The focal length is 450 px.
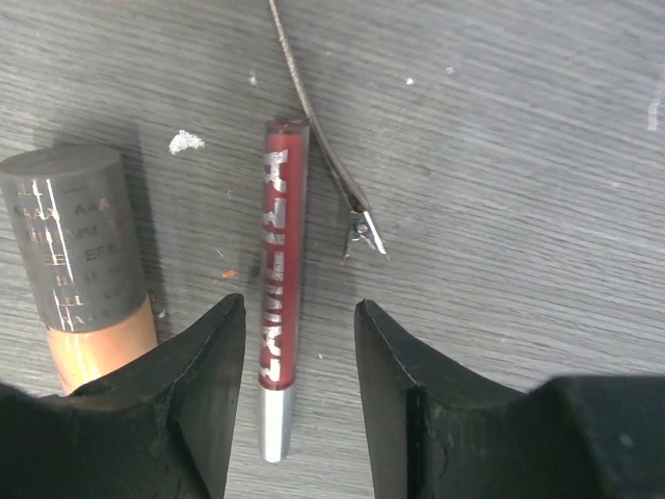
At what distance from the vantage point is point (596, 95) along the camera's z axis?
0.138m

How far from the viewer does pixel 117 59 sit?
0.390ft

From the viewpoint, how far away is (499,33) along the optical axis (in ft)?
0.418

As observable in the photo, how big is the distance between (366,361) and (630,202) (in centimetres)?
10.8

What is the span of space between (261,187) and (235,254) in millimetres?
25

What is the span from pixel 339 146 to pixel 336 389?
98 millimetres

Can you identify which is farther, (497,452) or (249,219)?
(249,219)

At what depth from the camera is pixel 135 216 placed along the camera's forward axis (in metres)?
0.139

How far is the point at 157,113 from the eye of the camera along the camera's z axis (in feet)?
0.414

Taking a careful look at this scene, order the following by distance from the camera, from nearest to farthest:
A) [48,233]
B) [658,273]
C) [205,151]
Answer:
[48,233], [205,151], [658,273]

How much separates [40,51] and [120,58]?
2.1 cm

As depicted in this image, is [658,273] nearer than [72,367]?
No

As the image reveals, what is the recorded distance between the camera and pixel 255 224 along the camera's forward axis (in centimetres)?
14.5

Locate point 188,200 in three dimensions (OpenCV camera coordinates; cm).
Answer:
(-4.5, -1.5, 13.9)

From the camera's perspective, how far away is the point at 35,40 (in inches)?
4.50

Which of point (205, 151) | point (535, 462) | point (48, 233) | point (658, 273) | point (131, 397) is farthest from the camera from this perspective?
point (658, 273)

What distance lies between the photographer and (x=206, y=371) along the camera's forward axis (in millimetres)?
90

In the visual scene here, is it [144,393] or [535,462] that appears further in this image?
[144,393]

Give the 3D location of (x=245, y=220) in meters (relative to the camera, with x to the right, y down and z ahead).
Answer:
(-0.028, -0.009, 0.144)

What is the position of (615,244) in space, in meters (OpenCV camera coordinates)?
(0.100, -0.002, 0.163)

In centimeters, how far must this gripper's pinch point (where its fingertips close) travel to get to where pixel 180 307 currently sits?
4.3

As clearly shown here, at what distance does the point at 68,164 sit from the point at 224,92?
4.6 centimetres

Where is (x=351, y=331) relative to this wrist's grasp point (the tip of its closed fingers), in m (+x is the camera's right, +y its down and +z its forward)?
(0.018, 0.011, 0.020)

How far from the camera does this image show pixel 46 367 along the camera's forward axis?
0.162m

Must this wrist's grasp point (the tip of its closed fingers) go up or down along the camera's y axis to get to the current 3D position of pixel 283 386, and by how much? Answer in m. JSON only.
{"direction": "down", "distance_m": 0.029}

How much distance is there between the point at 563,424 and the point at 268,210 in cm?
10.7

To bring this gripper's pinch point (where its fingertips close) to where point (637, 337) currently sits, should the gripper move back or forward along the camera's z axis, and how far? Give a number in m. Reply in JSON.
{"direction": "forward", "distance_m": 0.036}
